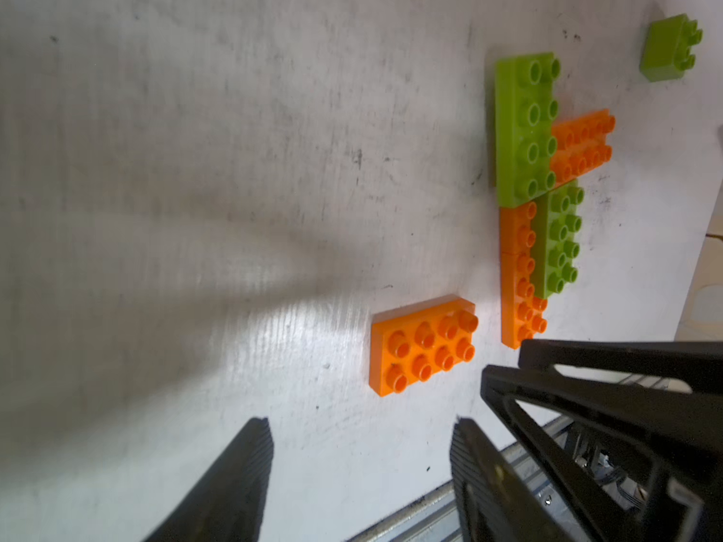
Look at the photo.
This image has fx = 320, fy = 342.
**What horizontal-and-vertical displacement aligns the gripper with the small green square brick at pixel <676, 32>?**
8.7 inches to the right, 4.5 inches up

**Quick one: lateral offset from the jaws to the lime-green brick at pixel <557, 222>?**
4.4 inches to the right

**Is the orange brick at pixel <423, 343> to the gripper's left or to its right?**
Right

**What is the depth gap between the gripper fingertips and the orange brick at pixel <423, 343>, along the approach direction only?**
About 2.3 inches

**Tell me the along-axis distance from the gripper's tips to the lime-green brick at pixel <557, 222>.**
About 4.3 inches

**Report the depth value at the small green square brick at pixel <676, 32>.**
About 8.9 inches

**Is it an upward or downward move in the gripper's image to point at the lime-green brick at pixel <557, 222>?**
Up

